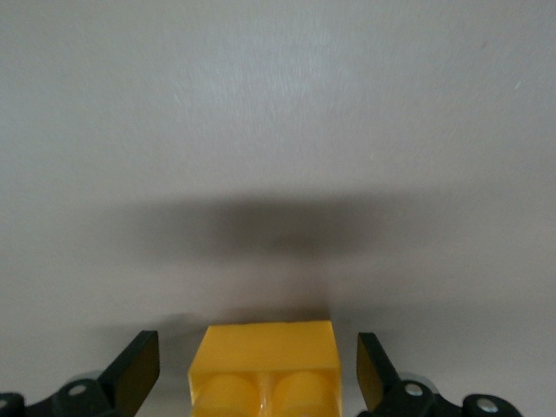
How far is pixel (387,160) from where the picture was taken (cm)? Round it. 15 centimeters
In this picture, how far from the camera is pixel (258,301) (cm)? Round it. 17 centimeters
how far is pixel (258,301) from pixel (458,249) in real life
Give it in cm. Round it. 10 centimeters
Distance of pixel (244,263) from the lens (cm)? Round it. 16 centimeters
Is pixel (430,210) at less than 8 centimeters from the camera? (yes/no) no
